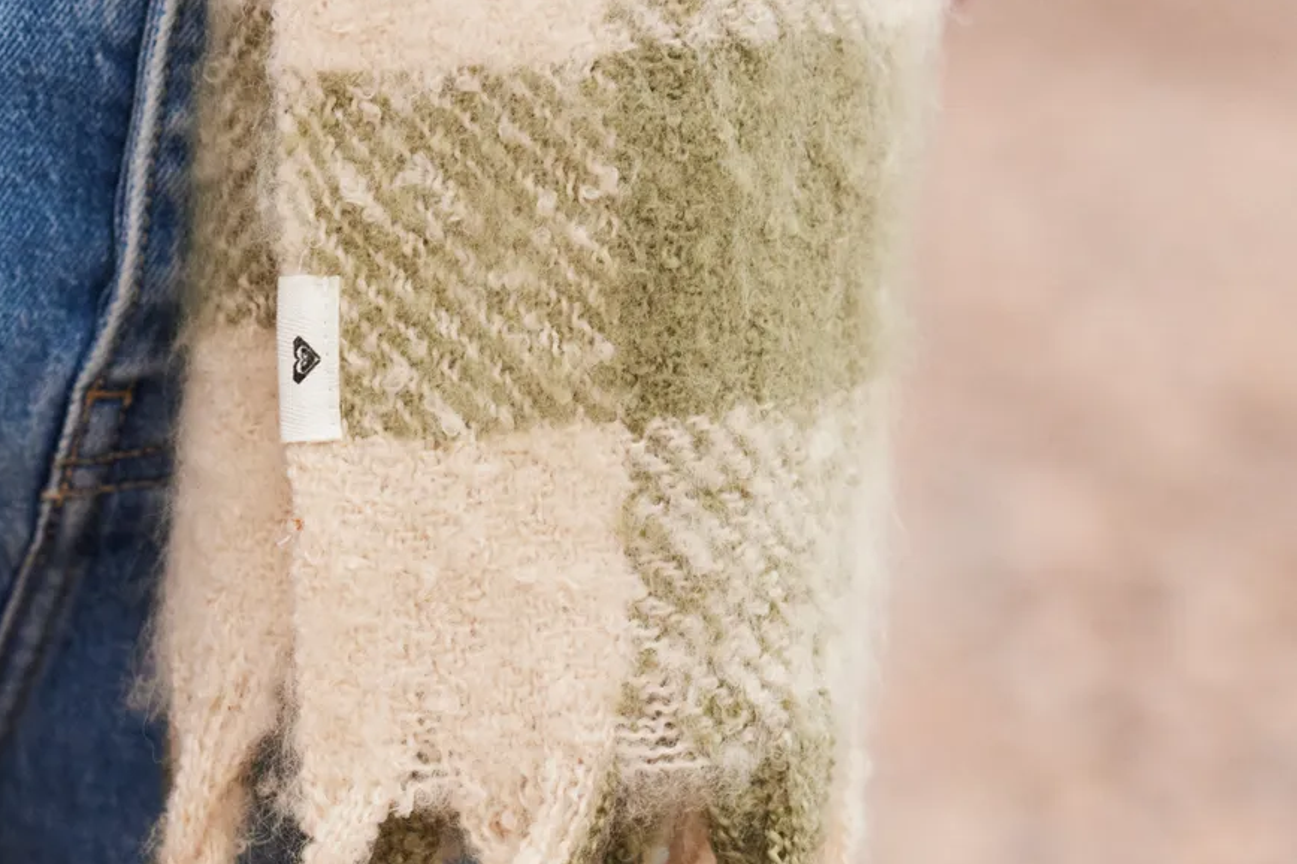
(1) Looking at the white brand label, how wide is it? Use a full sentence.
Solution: To grasp the white brand label, the gripper must open about 1.2 centimeters.
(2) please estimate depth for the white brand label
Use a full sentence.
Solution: The z-distance from the camera to the white brand label is 67.6 centimeters.
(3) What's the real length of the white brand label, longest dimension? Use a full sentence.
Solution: The longest visible dimension of the white brand label is 3.3 centimeters.
